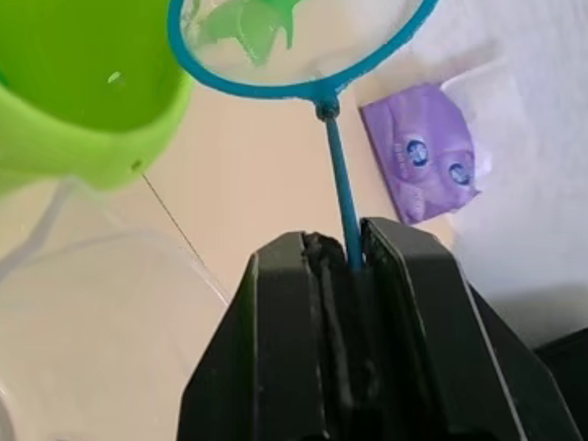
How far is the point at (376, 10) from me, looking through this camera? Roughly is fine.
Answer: Roughly 17cm
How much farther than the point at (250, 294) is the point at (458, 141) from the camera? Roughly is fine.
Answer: Roughly 59cm
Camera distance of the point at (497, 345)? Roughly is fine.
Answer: Roughly 6cm
